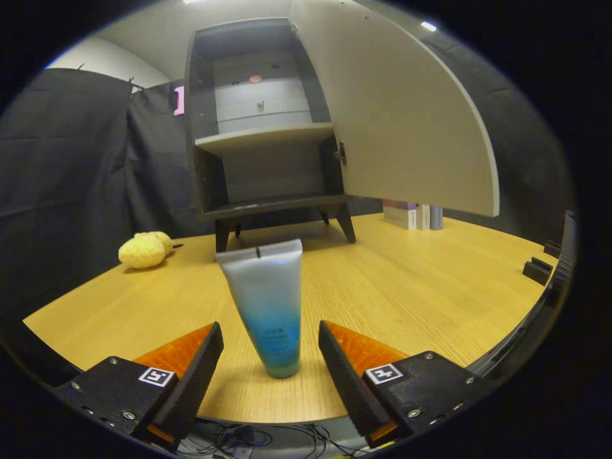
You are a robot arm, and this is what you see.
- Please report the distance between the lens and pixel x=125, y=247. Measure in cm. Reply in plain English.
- It's 39.7cm away.
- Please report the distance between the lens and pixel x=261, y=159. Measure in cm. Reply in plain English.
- It's 65.0cm away.
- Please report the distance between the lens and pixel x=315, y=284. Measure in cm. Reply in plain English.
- It's 32.5cm away.
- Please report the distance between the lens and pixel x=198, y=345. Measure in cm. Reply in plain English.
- It's 9.7cm away.
